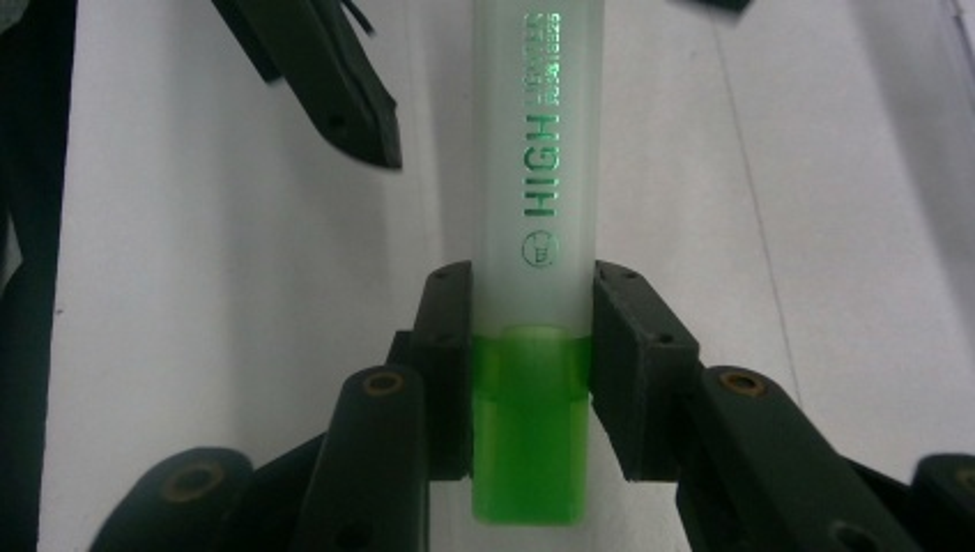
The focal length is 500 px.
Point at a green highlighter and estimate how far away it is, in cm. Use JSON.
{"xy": [536, 35], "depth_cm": 7.4}
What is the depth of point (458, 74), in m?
0.150
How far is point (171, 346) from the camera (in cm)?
13.7
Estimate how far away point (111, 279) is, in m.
0.141
